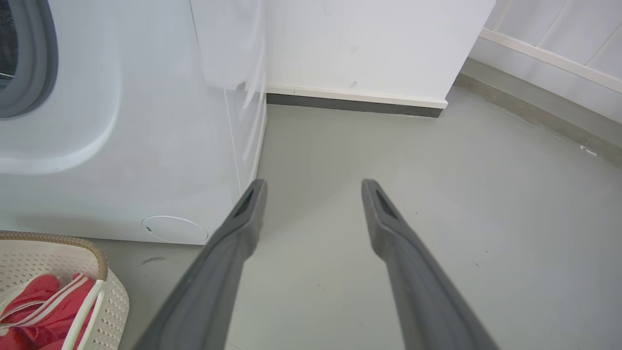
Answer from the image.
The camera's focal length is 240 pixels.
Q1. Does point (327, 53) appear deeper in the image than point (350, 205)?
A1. yes

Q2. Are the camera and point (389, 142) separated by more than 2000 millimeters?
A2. no

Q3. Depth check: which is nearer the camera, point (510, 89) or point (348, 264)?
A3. point (348, 264)

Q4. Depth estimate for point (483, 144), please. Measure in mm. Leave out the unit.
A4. 871

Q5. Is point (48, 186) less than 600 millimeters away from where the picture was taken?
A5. yes

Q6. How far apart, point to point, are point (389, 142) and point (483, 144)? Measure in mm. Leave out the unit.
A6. 367

